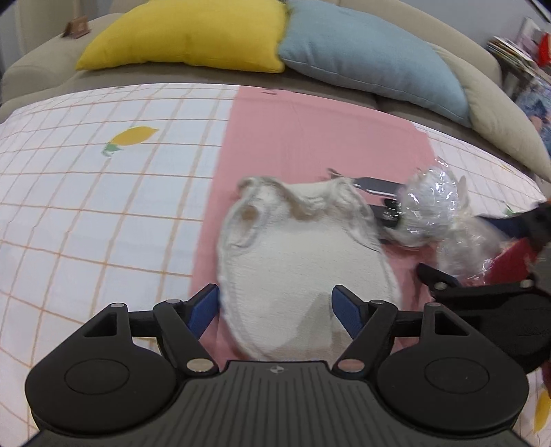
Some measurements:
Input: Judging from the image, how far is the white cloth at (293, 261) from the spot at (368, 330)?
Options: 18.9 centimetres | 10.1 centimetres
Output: 10.1 centimetres
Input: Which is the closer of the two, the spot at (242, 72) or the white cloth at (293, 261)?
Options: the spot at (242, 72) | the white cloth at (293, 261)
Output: the white cloth at (293, 261)
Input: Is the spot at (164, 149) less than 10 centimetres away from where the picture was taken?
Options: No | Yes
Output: No
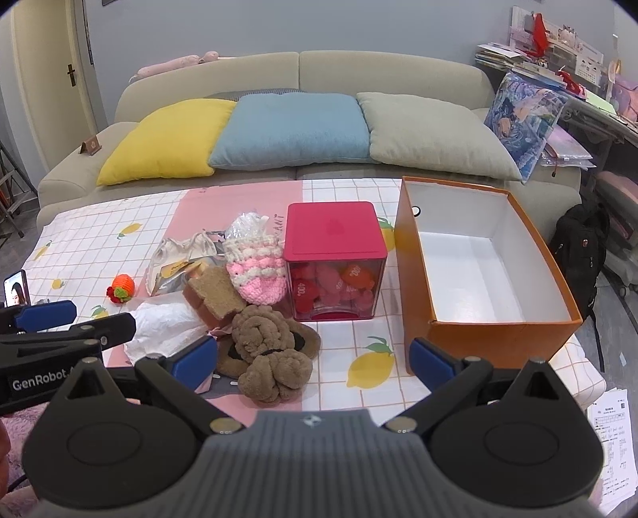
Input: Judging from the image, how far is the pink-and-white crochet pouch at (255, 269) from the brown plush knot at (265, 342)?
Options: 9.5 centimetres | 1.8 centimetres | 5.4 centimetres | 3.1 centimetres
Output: 9.5 centimetres
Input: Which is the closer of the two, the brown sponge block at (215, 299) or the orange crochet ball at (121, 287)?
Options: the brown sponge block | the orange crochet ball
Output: the brown sponge block
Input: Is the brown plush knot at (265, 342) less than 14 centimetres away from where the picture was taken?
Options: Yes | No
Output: No
